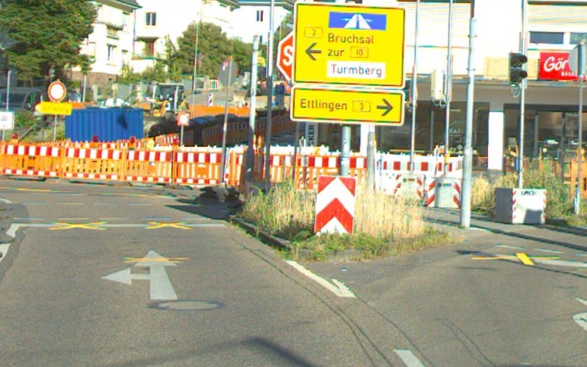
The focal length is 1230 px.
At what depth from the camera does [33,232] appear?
66.4 feet

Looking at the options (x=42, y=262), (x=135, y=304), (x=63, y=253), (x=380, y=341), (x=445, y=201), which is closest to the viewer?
(x=380, y=341)

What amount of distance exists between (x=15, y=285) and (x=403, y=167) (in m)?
22.8

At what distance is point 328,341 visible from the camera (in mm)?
9821

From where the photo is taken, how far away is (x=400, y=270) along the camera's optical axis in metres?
15.0

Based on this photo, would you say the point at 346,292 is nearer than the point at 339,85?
Yes

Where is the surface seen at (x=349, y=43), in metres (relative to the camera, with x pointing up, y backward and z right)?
(2.03, -18.68, 0.84)

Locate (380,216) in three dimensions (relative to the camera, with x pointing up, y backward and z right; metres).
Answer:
(-0.46, -17.85, 1.25)

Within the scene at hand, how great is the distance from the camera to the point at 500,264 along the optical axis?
15694 mm

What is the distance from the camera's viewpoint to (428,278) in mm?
14069

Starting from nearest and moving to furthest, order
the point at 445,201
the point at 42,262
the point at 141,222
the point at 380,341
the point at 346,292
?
1. the point at 380,341
2. the point at 346,292
3. the point at 42,262
4. the point at 141,222
5. the point at 445,201

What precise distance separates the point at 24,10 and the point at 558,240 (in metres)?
66.5

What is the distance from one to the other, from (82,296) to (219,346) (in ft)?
10.9

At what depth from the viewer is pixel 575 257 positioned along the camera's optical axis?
54.7 feet

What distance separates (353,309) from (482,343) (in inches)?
76.5

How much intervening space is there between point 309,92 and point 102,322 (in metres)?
8.43

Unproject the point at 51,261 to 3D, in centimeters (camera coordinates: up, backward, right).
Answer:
(-91, -1580, -294)

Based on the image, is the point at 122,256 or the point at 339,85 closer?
the point at 122,256

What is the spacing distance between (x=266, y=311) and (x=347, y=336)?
1717 millimetres

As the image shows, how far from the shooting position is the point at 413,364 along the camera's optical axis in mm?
8840

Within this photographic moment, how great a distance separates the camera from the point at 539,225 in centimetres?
2213

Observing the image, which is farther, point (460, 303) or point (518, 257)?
point (518, 257)

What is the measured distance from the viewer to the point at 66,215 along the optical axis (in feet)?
78.5
